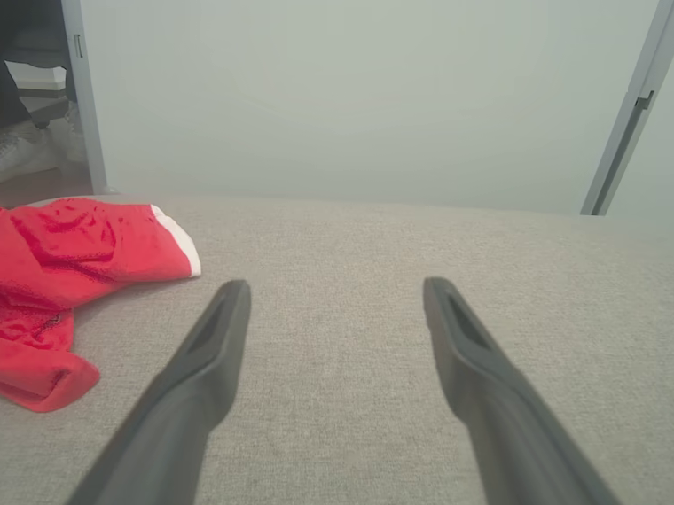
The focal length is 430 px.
[request] Could you figure out which of pixel (417, 470) and pixel (506, 25) is farther away?
[reply] pixel (506, 25)
[request] Quick one: pixel (99, 264) or pixel (646, 250), which is farther out from the camera?
[reply] pixel (646, 250)
[request] distance camera pixel (624, 436)
Report lengths in inches. Just the number.
[reply] 9.7
[request] Which of these is closer to the viewer: pixel (380, 112) or pixel (552, 484)?
[reply] pixel (552, 484)
